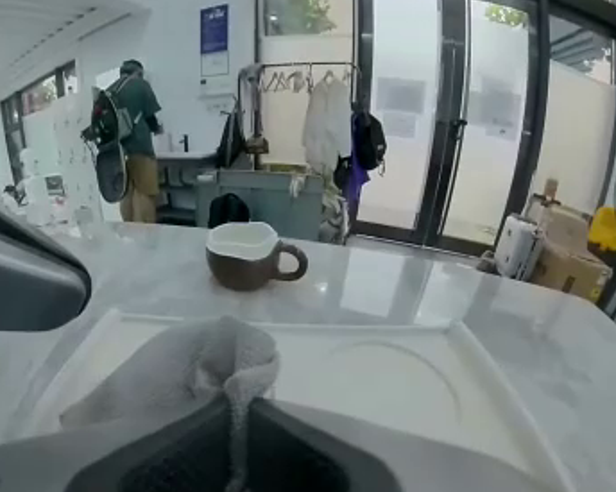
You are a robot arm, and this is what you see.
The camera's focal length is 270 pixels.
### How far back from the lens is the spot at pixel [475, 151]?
Around 225.1 cm.

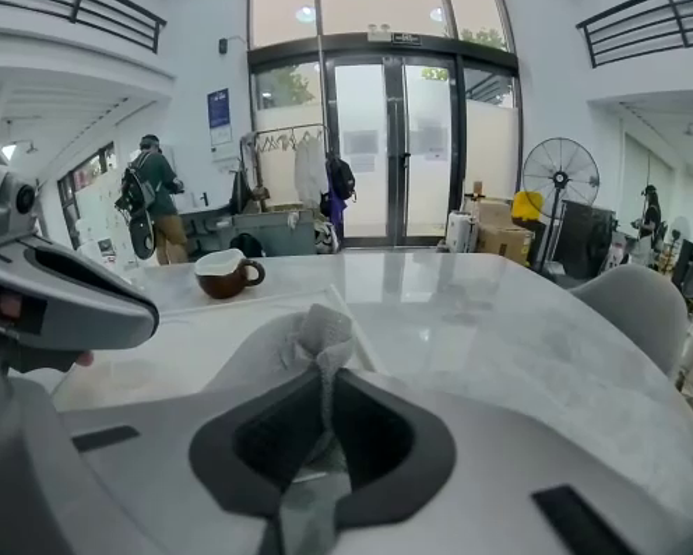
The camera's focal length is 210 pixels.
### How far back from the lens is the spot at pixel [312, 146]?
Around 193.3 cm.

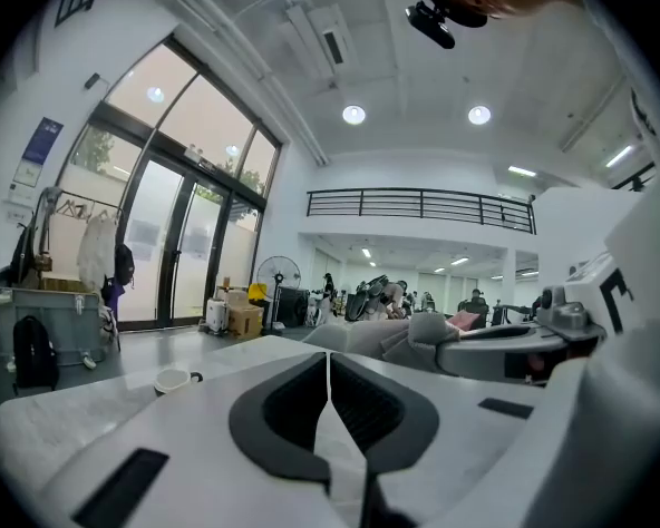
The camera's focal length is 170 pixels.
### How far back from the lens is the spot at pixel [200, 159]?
Around 202.9 cm.

